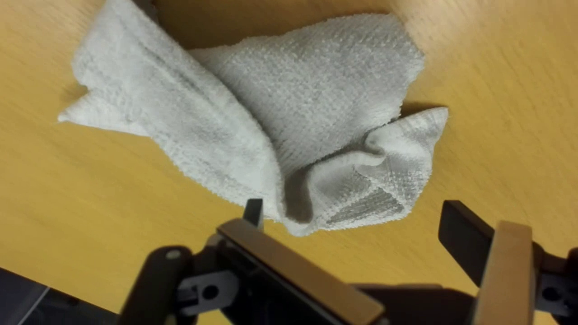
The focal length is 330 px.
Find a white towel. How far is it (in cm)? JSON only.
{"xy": [265, 111], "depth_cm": 19.6}
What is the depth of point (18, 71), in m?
0.267
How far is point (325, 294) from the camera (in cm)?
8.1
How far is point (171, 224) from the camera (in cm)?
37.5
